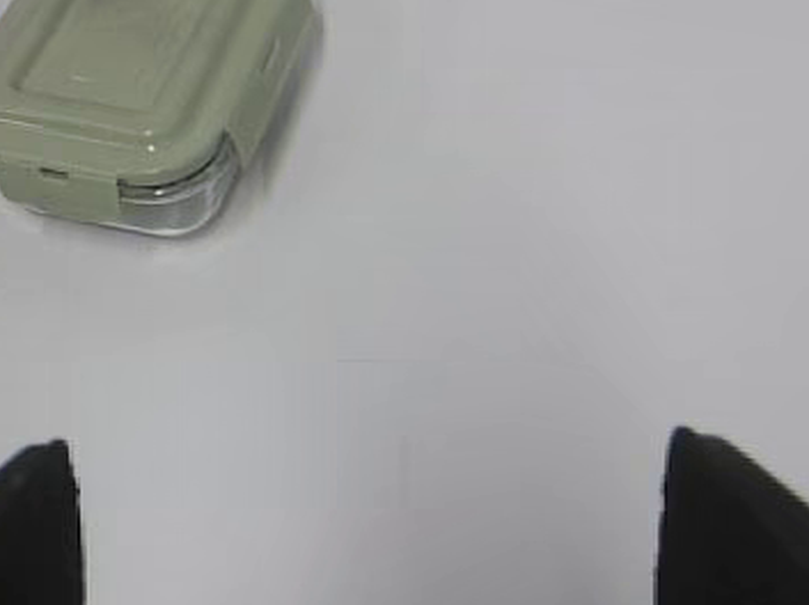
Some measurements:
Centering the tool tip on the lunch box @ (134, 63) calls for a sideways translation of 7.8cm left.
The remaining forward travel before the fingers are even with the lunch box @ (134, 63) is 30.2cm.
